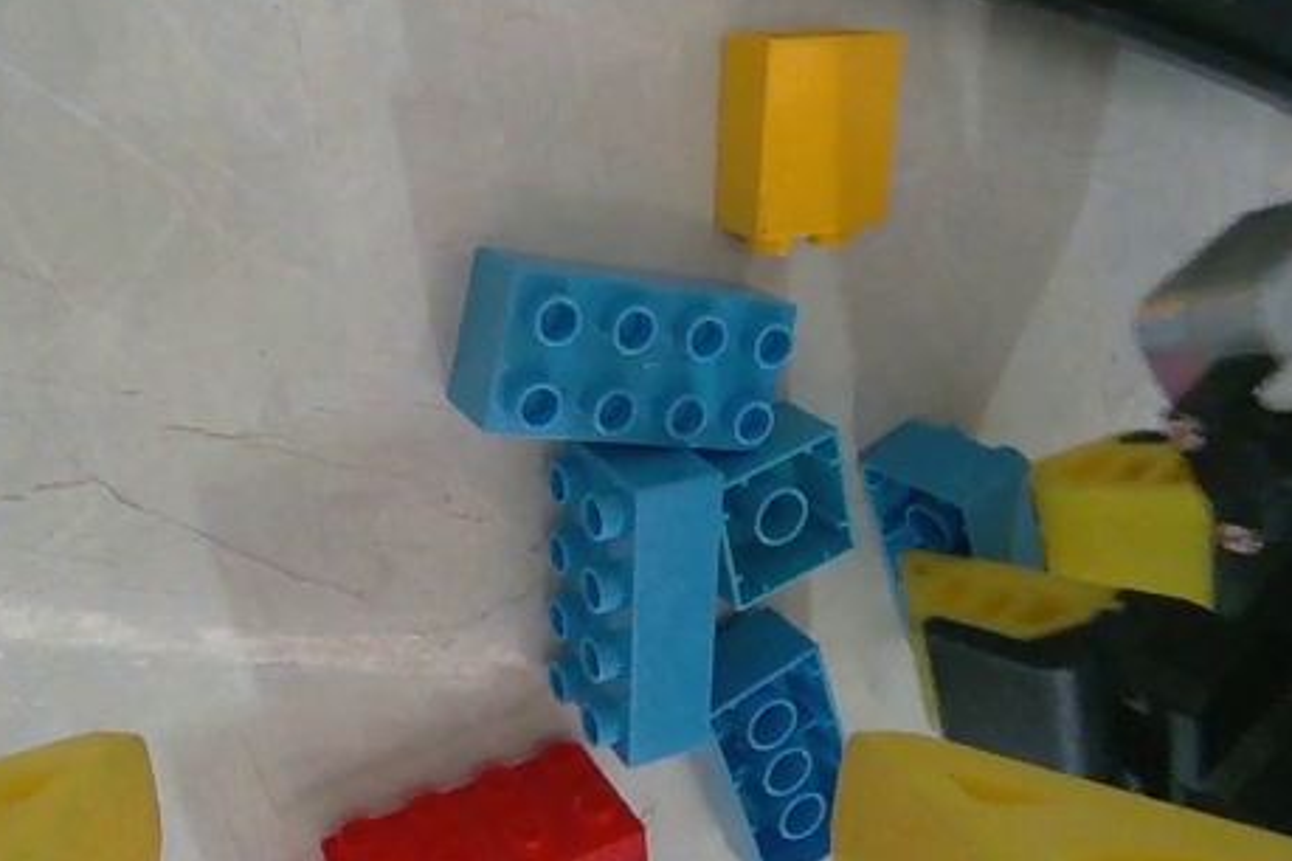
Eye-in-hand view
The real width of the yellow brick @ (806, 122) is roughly 34 millimeters.
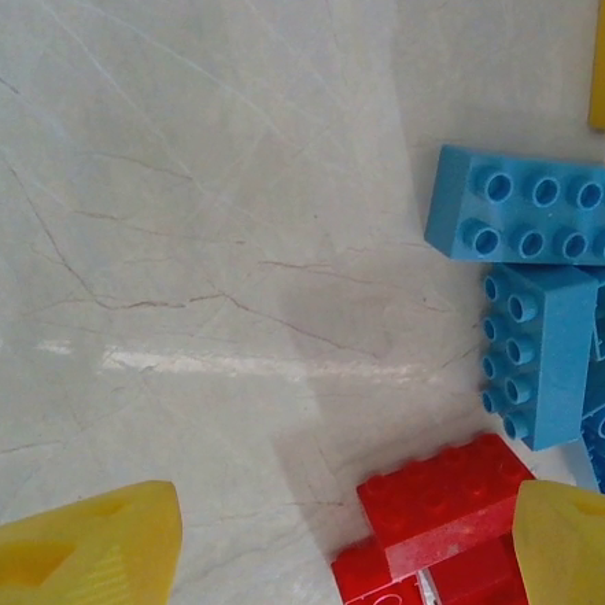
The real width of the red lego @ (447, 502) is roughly 36 millimeters.
